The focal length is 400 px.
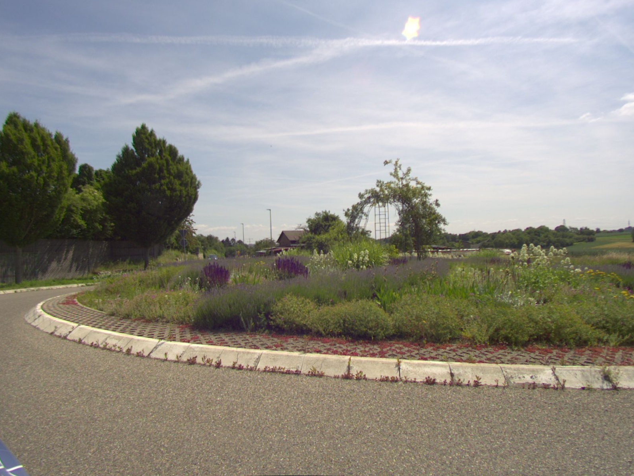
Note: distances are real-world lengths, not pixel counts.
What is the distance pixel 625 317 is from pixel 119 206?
92.5 ft

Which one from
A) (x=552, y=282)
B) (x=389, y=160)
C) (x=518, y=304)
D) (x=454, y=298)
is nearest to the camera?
(x=518, y=304)

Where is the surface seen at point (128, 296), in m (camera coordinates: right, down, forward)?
(-4.96, 1.51, 10.18)

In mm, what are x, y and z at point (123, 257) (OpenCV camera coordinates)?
(-18195, 1760, 36276)

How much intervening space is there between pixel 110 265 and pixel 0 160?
612 inches

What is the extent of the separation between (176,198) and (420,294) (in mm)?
25243

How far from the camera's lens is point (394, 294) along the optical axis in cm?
622

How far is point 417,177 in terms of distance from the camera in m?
13.4

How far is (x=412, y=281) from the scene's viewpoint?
780 cm

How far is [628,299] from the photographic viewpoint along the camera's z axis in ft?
20.4

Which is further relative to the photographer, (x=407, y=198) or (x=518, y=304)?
(x=407, y=198)

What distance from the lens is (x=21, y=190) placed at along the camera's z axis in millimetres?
19595

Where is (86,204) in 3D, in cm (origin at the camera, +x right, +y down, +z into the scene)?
(-1765, -247, 2938)

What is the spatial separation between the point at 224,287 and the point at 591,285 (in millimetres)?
6437

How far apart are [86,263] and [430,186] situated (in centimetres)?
2861

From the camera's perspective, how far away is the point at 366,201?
15.5 meters

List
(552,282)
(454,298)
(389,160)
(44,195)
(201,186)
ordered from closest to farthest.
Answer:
(454,298) < (552,282) < (389,160) < (44,195) < (201,186)

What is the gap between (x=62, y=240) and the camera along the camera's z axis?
29119 mm

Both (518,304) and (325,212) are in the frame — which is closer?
(518,304)

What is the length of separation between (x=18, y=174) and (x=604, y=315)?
23901mm

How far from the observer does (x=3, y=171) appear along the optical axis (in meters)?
18.9

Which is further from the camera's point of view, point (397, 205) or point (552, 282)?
point (397, 205)

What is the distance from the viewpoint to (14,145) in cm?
1973
